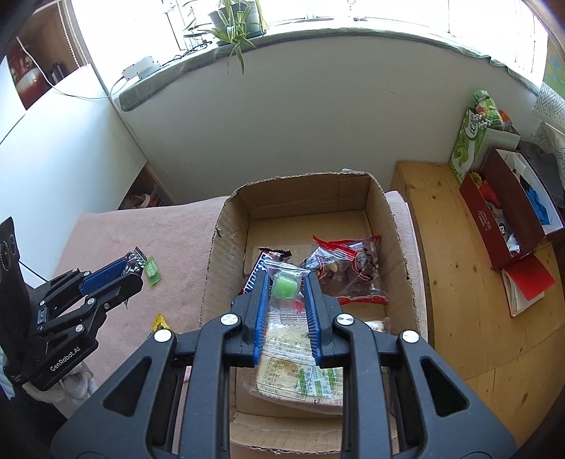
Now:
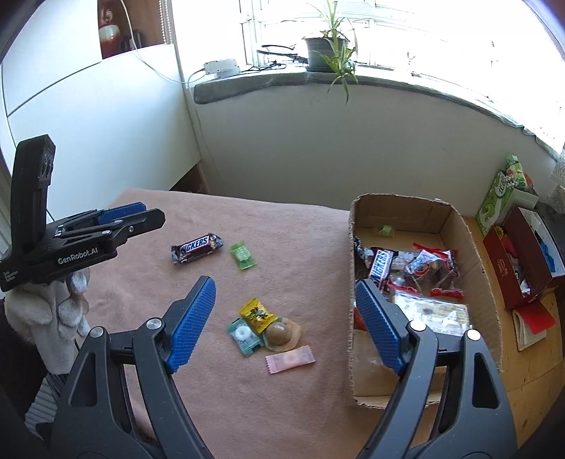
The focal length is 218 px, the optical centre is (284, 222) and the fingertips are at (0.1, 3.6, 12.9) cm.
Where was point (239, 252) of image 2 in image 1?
[149, 268]
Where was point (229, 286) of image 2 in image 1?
[144, 303]
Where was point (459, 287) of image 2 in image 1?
[383, 288]
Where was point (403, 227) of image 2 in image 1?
[312, 210]
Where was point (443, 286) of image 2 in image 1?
[353, 291]
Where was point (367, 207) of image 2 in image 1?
[253, 198]
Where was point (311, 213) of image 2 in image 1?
[210, 212]
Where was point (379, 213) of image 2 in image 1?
[271, 201]
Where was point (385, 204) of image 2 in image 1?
[274, 190]
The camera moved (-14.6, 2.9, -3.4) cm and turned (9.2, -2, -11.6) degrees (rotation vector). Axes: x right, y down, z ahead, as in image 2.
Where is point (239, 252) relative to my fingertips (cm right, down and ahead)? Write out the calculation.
In image 1: (149, 268)
Lens distortion: too large to triangulate
Depth by eye: about 31.2 cm
Right of the camera = (x - centre x) * depth / focal length = (239 - 284) * 31.2 / 218 = -6.4 cm
Down from the camera = (y - centre y) * depth / focal length = (252 - 222) * 31.2 / 218 = 4.3 cm
Offset = (right, down, depth) - fingertips = (-6.4, 4.3, 31.2) - (0.1, 3.6, 12.9) = (-6.5, 0.7, 18.3) cm
Is that point where the fingertips would close? no
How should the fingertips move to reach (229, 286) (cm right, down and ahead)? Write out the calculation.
In image 1: (144, 303)
Lens distortion: too large to triangulate
Depth by eye: about 27.5 cm
Right of the camera: about -7.2 cm
Down from the camera: about 8.5 cm
Offset = (right, down, depth) - fingertips = (-7.2, 8.5, 27.5) - (0.1, 3.6, 12.9) = (-7.3, 4.9, 14.6) cm
Is that point where the fingertips would close? no
